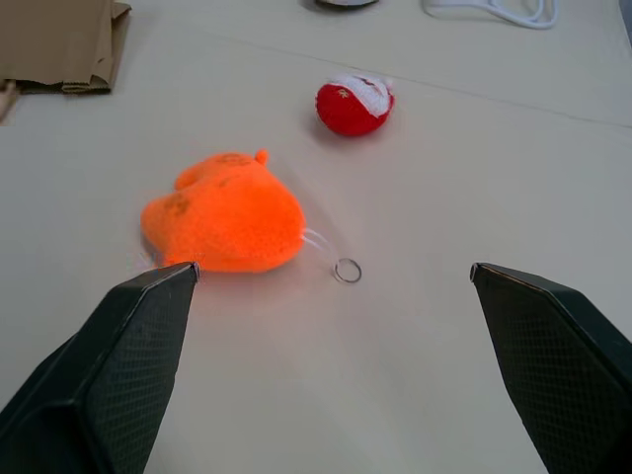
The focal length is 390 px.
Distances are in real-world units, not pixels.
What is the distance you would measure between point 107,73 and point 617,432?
40.3 centimetres

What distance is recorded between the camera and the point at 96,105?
34.8 centimetres

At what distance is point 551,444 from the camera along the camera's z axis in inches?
2.72

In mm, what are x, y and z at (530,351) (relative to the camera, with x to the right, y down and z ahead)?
(44, 23, 76)

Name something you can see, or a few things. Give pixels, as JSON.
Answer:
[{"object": "small metal ring", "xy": [346, 270]}]

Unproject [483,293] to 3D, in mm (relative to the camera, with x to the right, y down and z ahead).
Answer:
(44, 15, 98)

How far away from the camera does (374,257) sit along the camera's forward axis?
26.2 centimetres

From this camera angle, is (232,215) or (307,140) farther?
(307,140)

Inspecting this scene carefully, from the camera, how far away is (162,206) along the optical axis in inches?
9.01

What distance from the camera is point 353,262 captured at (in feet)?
0.850

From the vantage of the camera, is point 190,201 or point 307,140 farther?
point 307,140

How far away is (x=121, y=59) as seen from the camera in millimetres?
386

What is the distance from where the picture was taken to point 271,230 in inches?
8.36

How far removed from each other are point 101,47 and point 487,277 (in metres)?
0.400

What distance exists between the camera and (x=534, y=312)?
7.5 centimetres

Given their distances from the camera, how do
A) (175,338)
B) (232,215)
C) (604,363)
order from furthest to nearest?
1. (232,215)
2. (175,338)
3. (604,363)

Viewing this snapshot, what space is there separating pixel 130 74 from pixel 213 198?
0.808 ft

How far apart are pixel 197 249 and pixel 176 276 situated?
0.129 metres
